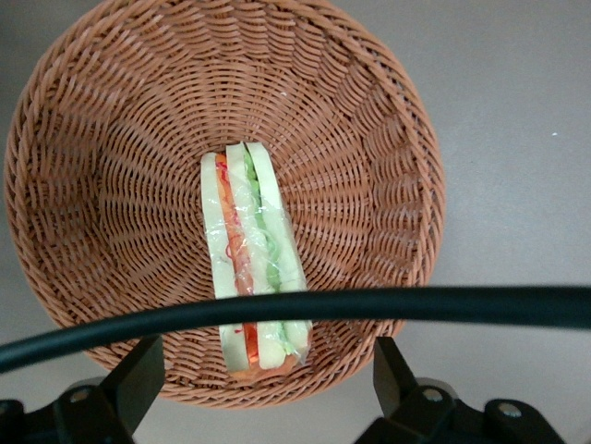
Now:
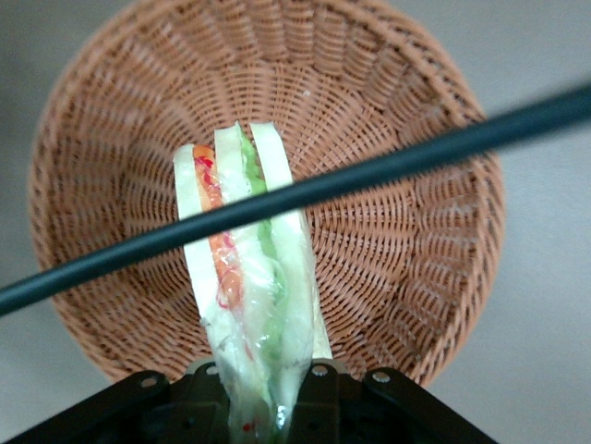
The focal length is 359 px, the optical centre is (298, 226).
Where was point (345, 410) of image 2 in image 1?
on the gripper
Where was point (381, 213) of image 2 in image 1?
[341, 210]
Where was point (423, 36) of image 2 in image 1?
[389, 59]
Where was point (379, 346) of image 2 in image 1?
[328, 329]
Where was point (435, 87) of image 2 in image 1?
[396, 105]
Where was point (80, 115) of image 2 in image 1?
[64, 89]
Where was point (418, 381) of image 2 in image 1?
[358, 360]
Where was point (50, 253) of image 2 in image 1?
[23, 221]
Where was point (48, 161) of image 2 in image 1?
[28, 131]
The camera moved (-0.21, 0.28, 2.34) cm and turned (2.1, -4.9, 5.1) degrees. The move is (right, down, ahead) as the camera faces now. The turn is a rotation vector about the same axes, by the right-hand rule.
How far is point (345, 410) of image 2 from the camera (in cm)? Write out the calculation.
In image 1: it moves with the camera, so can't triangulate
Depth by eye ≈ 10.6 cm
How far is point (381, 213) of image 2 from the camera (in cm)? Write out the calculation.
In image 1: (341, 210)
Lens distortion: small
With the camera's turn undone = (341, 210) rotated by (-2.1, 4.9, -5.1) degrees = (371, 218)
Shift in x = 371 - 381 = -10 px
Pixels from centre = 371 - 298 = 73 px
Depth = (focal length × move right - pixels from centre × move ahead) / shift = (359 × (-0.21) - 73 × 2.34) / (-10) = (-75.39 - 170.82) / (-10) = -246.21 / (-10) = 24.6 cm
